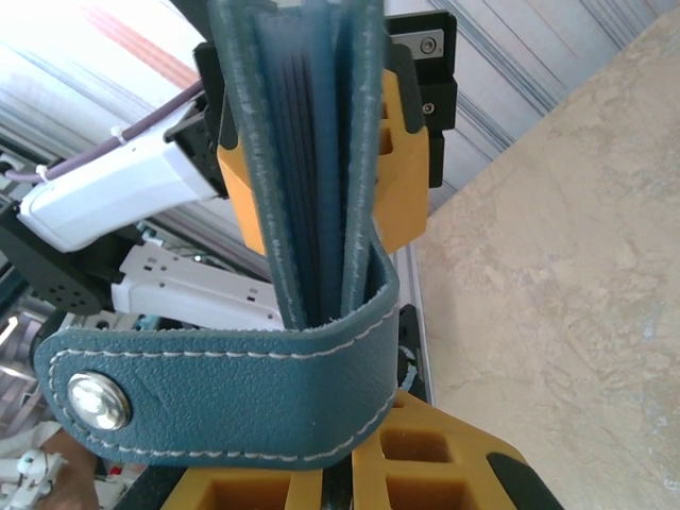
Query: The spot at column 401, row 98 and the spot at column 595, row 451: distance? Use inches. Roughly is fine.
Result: 12 inches.
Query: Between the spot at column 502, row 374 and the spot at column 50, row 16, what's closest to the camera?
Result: The spot at column 502, row 374.
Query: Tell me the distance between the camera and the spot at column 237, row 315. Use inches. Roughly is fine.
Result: 16 inches.
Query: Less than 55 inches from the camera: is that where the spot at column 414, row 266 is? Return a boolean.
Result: True
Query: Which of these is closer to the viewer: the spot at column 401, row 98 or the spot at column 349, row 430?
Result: The spot at column 349, row 430.
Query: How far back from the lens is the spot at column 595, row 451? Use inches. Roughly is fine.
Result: 12 inches.
